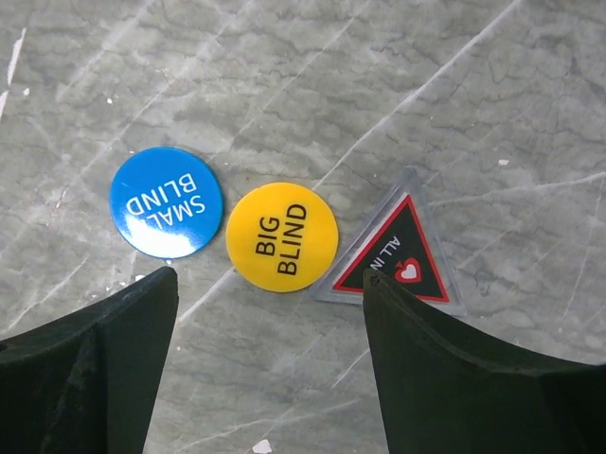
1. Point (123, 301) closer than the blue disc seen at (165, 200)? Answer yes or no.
yes
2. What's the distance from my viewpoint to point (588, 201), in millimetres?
approximately 189mm
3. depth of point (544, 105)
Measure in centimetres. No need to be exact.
approximately 18cm
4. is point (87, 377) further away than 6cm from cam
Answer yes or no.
yes
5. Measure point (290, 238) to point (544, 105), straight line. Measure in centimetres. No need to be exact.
approximately 12cm
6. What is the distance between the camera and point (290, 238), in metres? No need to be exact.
approximately 0.18m
